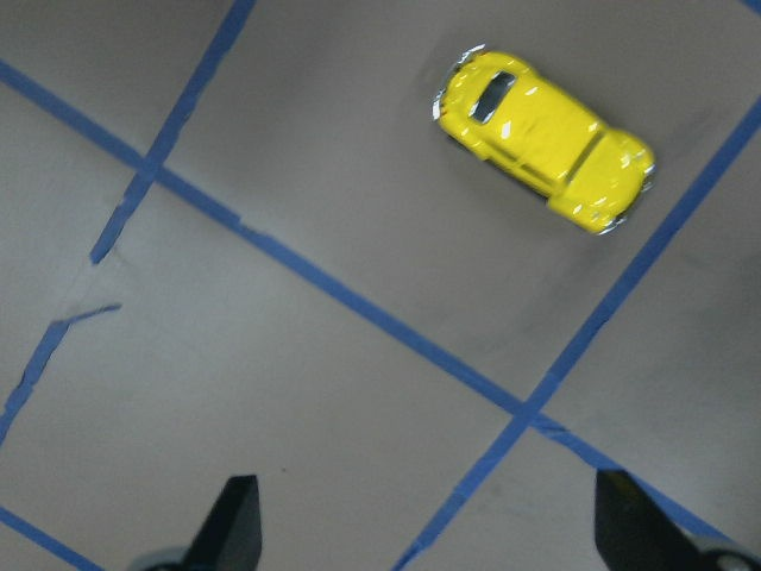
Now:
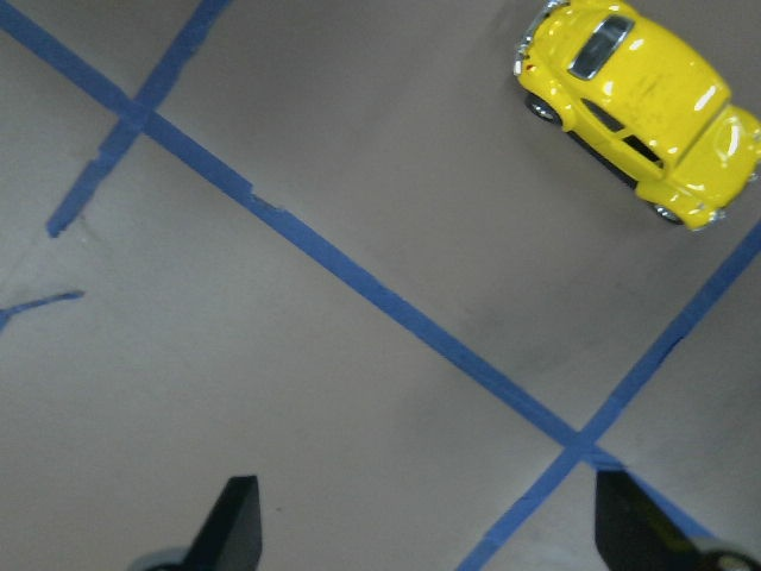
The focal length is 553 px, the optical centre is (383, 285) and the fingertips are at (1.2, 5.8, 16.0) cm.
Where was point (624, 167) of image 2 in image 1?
[534, 186]
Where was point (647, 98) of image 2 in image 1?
[530, 136]
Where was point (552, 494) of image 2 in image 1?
[507, 455]
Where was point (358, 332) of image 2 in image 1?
[334, 327]
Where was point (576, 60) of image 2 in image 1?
[475, 108]
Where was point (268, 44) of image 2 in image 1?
[243, 107]
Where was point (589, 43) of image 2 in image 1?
[483, 95]
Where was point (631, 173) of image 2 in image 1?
[540, 191]
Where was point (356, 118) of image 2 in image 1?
[316, 159]
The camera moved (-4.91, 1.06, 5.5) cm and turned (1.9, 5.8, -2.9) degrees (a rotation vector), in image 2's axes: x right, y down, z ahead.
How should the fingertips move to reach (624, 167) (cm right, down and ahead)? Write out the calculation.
In image 1: (534, 186)
Lens distortion: small
With the camera's turn undone = (534, 186) rotated by (-1.9, -5.8, 2.9) degrees = (479, 213)
Parallax in x = 479 - 624 = -145 px
Pixels from centre = 479 - 383 = 96 px
Depth = (focal length * move right - pixels from centre * move ahead) / parallax = (553 * (-4.91) - 96 * 5.5) / (-145) = (-2715.23 - 528) / (-145) = -3243.23 / (-145) = 22.4 cm
Right of the camera = (x - centre x) * depth / focal length = (624 - 383) * 22.4 / 553 = 9.8 cm
Down from the camera = (y - centre y) * depth / focal length = (167 - 285) * 22.4 / 553 = -4.8 cm
From the fingertips = (right, down, depth) - fingertips = (9.8, -4.8, 22.4) - (1.2, 5.8, 16.0) = (8.6, -10.6, 6.4) cm
Would the fingertips close on that exact spot? no
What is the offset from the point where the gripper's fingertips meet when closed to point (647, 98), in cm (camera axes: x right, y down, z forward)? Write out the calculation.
In image 1: (530, 136)
Lens distortion: small
With the camera's turn undone = (530, 136) rotated by (-1.9, -5.8, 2.9) degrees = (477, 165)
Parallax in x = 477 - 647 = -170 px
Pixels from centre = 477 - 383 = 94 px
Depth = (focal length * move right - pixels from centre * move ahead) / parallax = (553 * (-4.91) - 94 * 5.5) / (-170) = (-2715.23 - 517) / (-170) = -3232.23 / (-170) = 19.0 cm
Right of the camera = (x - centre x) * depth / focal length = (647 - 383) * 19.0 / 553 = 9.1 cm
Down from the camera = (y - centre y) * depth / focal length = (98 - 285) * 19.0 / 553 = -6.4 cm
From the fingertips = (right, down, depth) - fingertips = (9.1, -6.4, 19.0) - (1.2, 5.8, 16.0) = (7.9, -12.2, 3.0) cm
Would the fingertips close on that exact spot? no
